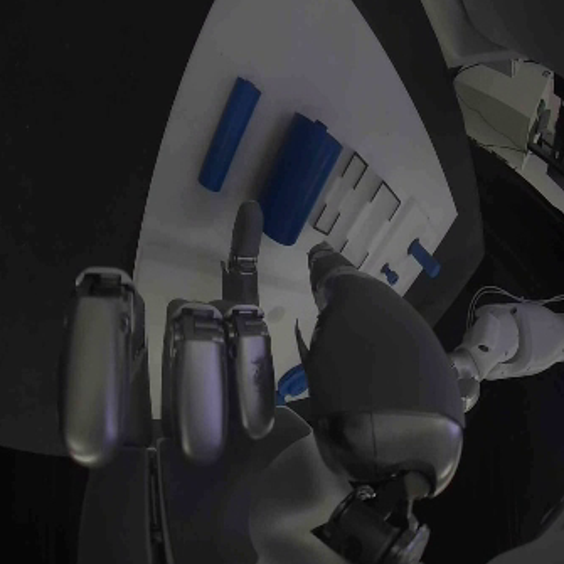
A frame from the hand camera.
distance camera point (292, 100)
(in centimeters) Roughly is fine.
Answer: 12cm from the camera.
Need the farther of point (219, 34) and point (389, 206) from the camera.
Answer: My answer is point (389, 206).
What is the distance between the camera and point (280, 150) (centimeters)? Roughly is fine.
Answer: 13cm or so.
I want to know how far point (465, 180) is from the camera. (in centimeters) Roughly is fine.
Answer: The depth is 27cm.
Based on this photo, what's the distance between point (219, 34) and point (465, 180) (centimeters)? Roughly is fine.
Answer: My estimate is 36cm.
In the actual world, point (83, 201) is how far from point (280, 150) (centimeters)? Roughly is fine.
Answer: Around 12cm, point to point.
